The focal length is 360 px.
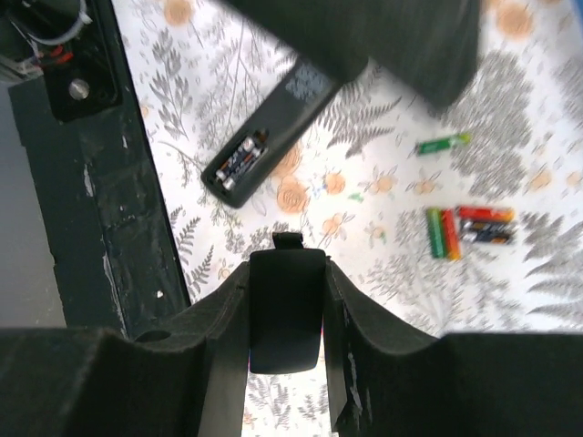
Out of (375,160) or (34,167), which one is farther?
(34,167)

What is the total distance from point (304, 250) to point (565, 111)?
12.02 inches

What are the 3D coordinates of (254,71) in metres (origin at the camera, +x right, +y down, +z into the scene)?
(-0.035, -0.140, 0.331)

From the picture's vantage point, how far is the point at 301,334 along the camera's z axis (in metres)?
0.134

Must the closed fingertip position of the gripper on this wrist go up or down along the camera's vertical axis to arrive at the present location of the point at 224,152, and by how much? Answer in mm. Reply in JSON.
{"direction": "up", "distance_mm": 80}

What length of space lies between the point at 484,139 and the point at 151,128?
30.1 centimetres

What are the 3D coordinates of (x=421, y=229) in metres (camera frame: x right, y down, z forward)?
(0.111, 0.006, 0.306)

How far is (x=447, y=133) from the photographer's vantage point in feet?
1.016

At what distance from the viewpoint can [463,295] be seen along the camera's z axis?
300mm

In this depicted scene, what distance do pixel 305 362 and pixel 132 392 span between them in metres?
0.106

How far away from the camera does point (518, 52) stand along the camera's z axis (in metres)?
0.308

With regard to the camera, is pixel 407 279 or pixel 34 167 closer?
pixel 407 279

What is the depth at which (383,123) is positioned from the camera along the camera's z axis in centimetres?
31.6

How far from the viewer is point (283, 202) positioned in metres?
0.320

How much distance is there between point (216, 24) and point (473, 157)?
0.266 meters

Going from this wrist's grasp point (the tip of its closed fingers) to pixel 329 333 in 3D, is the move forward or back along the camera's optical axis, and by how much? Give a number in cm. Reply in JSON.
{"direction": "back", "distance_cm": 4.1}

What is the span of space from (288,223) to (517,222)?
19.4 cm

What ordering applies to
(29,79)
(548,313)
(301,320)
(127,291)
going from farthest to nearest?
(29,79) > (127,291) > (548,313) > (301,320)

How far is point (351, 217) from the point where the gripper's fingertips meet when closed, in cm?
17.4

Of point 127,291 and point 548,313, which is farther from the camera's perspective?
point 127,291

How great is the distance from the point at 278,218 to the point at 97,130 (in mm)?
199

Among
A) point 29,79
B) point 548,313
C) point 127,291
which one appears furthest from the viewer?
point 29,79

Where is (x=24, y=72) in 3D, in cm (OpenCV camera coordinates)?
(-27.0, -15.1, 35.7)

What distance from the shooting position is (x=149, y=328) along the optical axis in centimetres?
32.7

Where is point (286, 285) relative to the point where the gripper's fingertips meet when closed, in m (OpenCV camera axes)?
(-0.001, 0.003, -0.022)

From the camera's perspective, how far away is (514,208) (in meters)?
0.300

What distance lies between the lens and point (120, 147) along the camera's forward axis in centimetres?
34.3
